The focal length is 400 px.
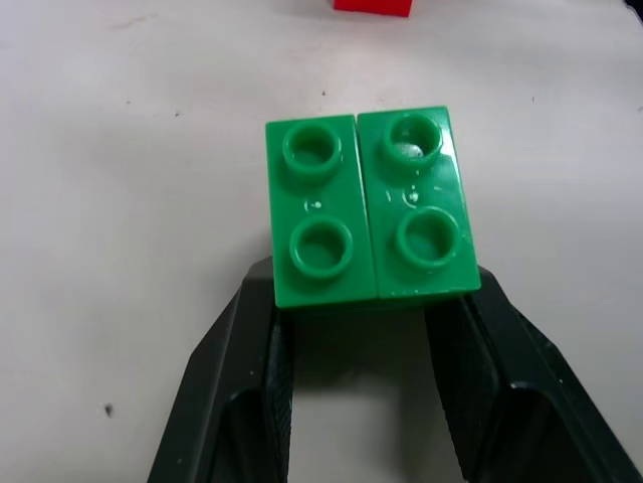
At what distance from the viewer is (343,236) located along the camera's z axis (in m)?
0.068

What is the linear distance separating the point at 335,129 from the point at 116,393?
0.257 feet

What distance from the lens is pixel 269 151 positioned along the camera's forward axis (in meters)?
0.075

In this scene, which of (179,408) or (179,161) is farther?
(179,161)

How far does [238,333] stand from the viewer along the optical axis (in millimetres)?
69

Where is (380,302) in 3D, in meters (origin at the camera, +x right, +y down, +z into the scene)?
(0.011, 0.011, 0.072)

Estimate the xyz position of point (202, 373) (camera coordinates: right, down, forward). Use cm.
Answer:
(-1.9, 2.1, 6.4)

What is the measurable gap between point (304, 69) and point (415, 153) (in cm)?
8.4

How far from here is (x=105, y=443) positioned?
87mm

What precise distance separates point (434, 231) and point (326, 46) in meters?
0.107

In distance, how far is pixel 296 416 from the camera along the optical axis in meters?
0.087

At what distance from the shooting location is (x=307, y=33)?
151mm

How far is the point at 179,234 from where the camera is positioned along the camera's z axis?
0.111 metres

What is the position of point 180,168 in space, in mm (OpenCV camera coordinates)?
(-44, -23, 123)

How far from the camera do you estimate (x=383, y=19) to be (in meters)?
0.155

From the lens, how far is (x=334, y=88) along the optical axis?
5.47 inches

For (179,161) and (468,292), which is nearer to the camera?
(468,292)

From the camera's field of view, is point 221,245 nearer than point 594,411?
No

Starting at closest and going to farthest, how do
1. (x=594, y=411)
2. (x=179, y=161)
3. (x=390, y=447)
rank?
(x=594, y=411), (x=390, y=447), (x=179, y=161)

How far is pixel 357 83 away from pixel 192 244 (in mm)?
81

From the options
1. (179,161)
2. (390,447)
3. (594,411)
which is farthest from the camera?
(179,161)
